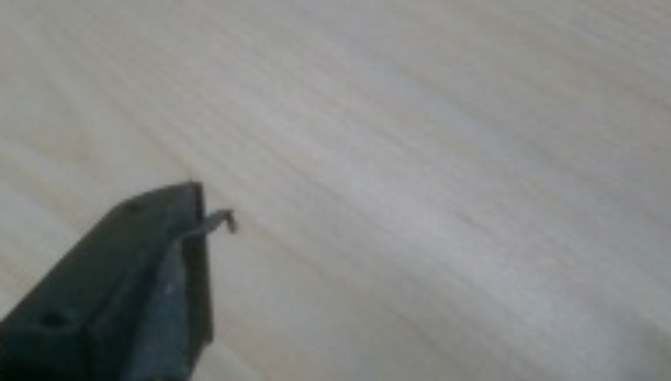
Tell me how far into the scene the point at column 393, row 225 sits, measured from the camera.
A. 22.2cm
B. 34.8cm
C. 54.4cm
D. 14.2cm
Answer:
D.
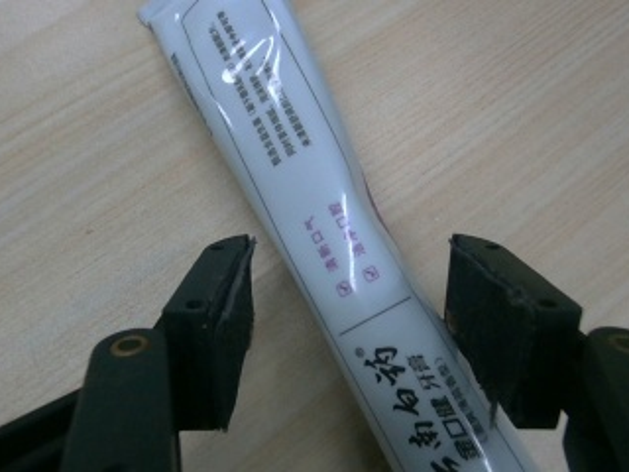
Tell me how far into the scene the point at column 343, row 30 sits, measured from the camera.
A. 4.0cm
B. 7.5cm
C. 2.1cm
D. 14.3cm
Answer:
D.
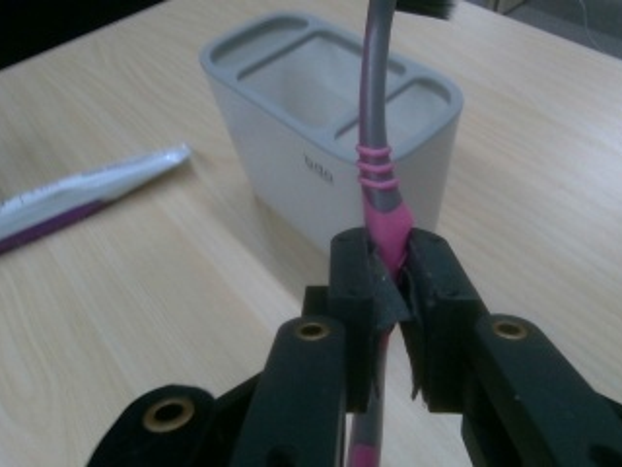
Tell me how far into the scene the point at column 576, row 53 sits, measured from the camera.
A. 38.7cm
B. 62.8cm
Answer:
A.
